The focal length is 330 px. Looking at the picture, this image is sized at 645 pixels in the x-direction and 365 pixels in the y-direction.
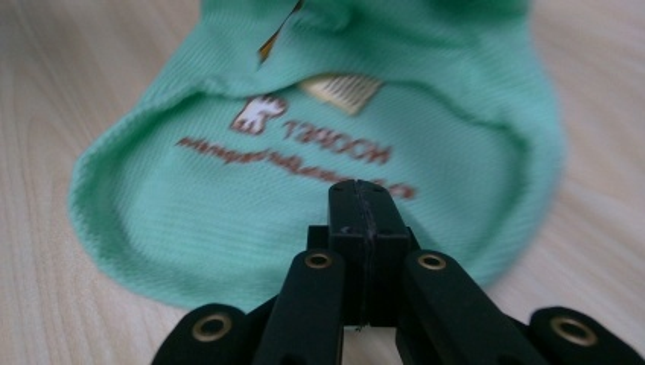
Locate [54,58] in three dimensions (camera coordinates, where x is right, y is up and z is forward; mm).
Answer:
(-145, 67, 178)

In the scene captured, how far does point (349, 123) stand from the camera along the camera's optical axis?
5.31 inches

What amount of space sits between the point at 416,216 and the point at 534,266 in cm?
4.6

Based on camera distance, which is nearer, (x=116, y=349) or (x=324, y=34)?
(x=116, y=349)

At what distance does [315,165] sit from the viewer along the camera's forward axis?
129mm

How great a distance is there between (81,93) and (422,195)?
17.0cm

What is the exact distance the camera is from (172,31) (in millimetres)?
176

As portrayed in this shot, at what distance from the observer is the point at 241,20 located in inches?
6.34

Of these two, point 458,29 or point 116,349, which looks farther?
point 458,29

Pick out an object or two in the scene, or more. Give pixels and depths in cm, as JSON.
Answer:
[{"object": "green cloth", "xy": [228, 221], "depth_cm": 10.4}]

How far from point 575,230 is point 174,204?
0.135 metres

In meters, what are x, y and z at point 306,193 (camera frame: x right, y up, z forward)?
(-0.005, -0.004, 0.116)

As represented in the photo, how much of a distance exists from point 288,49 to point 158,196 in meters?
0.083

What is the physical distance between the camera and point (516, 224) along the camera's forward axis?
0.114m

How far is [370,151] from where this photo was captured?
0.423 feet

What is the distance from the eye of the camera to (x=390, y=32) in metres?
0.145

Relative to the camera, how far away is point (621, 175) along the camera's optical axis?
0.118 meters

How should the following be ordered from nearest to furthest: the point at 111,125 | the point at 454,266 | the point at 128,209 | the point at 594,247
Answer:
1. the point at 454,266
2. the point at 594,247
3. the point at 128,209
4. the point at 111,125
